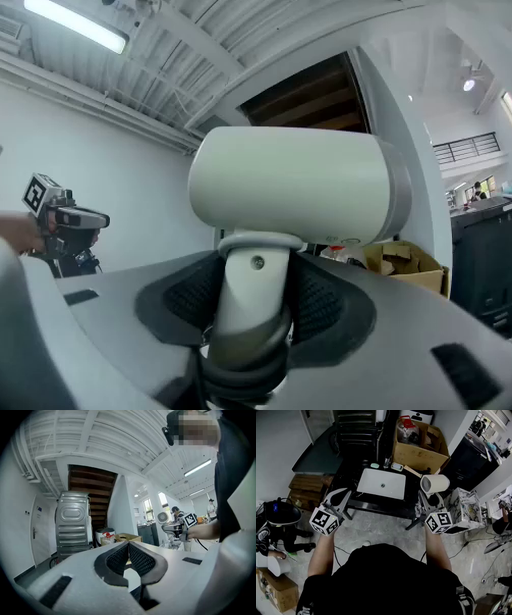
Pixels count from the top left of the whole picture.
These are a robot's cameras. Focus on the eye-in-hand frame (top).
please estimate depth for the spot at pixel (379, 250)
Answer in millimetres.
768mm.
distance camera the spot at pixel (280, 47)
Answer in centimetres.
89.1cm.
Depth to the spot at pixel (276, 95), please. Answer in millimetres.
1467mm.
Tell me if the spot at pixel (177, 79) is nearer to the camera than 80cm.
No.
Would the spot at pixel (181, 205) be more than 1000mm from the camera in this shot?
Yes.
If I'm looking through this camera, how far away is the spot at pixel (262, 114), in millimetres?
1705mm.
